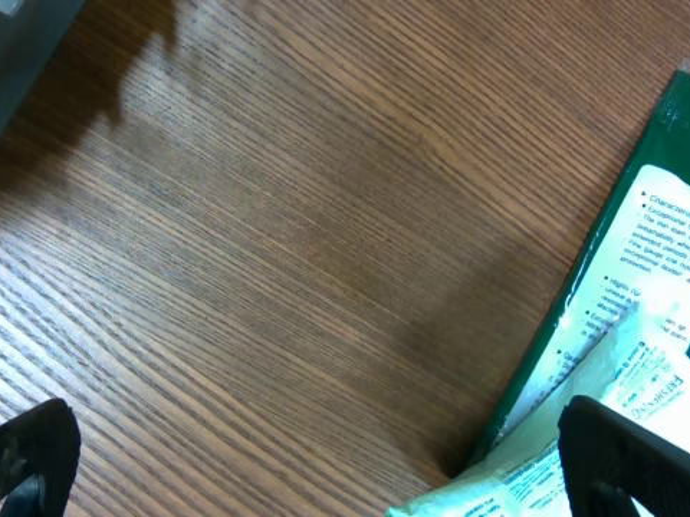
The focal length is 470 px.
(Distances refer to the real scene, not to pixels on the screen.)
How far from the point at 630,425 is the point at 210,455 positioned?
15.8 centimetres

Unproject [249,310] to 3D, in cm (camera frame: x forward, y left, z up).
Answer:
(18.4, 3.8, -2.1)

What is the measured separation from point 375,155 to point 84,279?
124mm

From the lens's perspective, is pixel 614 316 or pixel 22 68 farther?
pixel 614 316

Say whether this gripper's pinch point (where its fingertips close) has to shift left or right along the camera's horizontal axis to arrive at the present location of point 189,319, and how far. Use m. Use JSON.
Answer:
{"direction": "left", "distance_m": 0.056}

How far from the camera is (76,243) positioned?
17.6 centimetres

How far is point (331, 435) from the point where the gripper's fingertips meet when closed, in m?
0.103

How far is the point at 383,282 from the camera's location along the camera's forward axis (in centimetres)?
18.6

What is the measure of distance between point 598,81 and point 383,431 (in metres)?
0.163

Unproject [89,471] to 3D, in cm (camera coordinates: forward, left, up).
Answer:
(18.5, 10.5, -8.8)

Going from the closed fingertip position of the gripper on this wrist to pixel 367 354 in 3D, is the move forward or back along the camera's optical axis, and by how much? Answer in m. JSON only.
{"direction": "forward", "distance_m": 0.094}

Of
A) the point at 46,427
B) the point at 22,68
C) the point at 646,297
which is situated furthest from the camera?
the point at 646,297

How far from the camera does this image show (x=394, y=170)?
0.599ft

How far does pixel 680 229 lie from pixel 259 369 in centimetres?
17.1

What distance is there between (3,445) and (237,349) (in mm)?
116

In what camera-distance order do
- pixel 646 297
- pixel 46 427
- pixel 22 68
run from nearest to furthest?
1. pixel 46 427
2. pixel 22 68
3. pixel 646 297

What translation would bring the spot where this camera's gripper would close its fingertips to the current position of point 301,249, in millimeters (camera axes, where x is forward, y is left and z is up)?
(88, 12, 38)

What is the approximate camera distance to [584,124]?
18.6 cm

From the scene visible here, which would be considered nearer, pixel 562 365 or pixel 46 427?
pixel 46 427

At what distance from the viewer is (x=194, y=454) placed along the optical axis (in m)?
0.188

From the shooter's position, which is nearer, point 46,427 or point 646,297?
point 46,427

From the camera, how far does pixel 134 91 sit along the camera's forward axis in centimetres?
17.2

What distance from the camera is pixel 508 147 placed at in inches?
7.29

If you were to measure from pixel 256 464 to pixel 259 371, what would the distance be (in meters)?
0.040

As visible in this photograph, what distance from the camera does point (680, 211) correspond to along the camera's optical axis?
0.182m

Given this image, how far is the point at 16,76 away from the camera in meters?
0.157

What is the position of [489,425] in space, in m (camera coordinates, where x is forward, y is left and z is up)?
(0.193, -0.059, -0.069)
